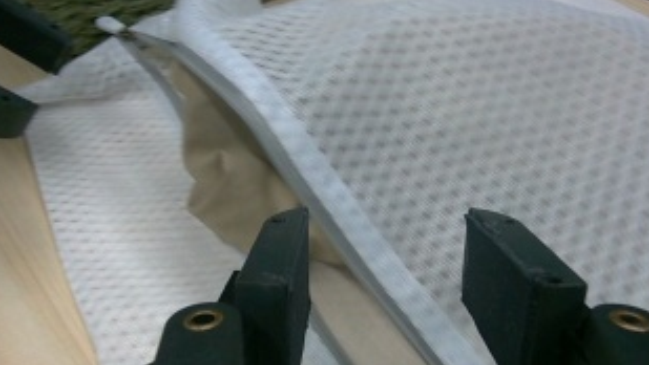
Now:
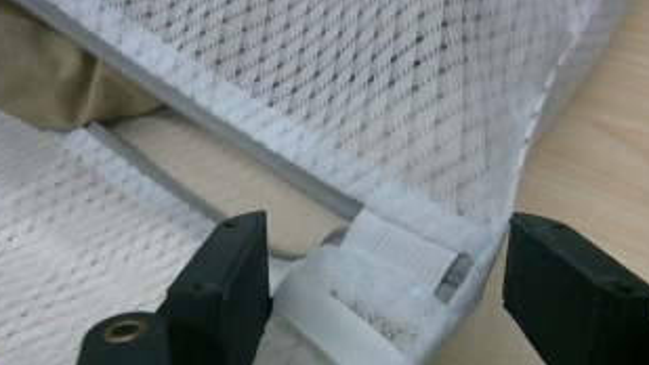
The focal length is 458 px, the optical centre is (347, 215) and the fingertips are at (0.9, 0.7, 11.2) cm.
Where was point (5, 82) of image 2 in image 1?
[229, 217]
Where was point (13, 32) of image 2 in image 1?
[255, 180]
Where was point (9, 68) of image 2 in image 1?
[239, 208]
